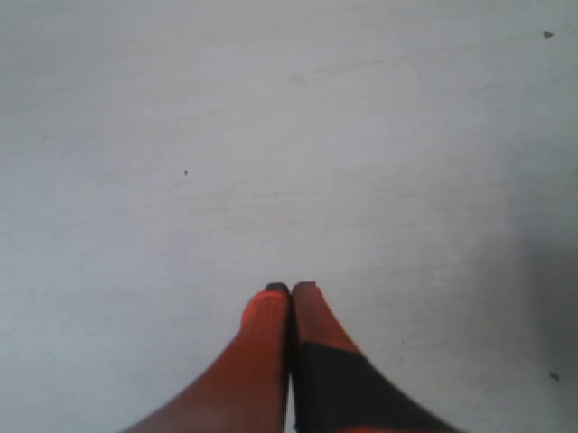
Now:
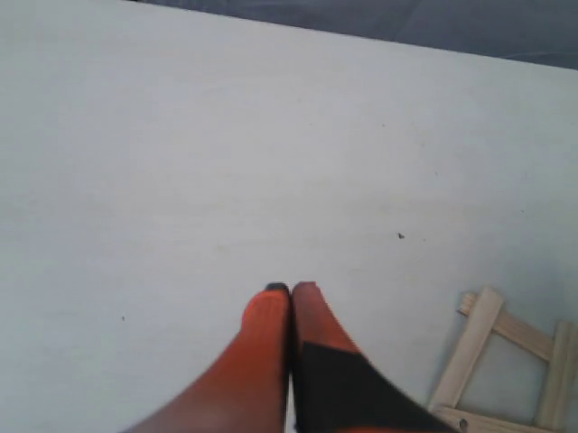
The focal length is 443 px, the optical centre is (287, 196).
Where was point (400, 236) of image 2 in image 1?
[548, 34]
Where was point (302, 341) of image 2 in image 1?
on the gripper
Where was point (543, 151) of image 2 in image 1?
out of view
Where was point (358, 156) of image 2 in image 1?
out of view
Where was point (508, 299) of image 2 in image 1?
out of view
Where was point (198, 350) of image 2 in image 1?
[280, 205]
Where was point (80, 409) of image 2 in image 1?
[152, 277]
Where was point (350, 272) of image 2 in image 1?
[476, 91]
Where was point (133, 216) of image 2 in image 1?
[177, 51]
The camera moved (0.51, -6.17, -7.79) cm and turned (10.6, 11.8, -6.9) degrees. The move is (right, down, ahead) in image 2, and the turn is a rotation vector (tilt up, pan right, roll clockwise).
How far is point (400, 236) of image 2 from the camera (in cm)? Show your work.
In image 1: (548, 34)
Lens distortion: small
With the camera's turn undone = (548, 34) rotated by (-10.6, -11.8, 6.9) degrees = (440, 155)
Shift in y = 155 - 236 = -81 px
Pixels from centre = 155 - 196 = -41 px
Depth = (focal length × move down - pixels from centre × move ahead) / shift = (443 × (-6.17) - (-41) × (-7.79)) / (-81) = (-2733.31 - 319.39) / (-81) = -3052.7 / (-81) = 37.7 cm
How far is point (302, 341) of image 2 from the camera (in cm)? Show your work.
In image 1: it moves with the camera, so can't triangulate
Estimated depth ≈ 8.7 cm
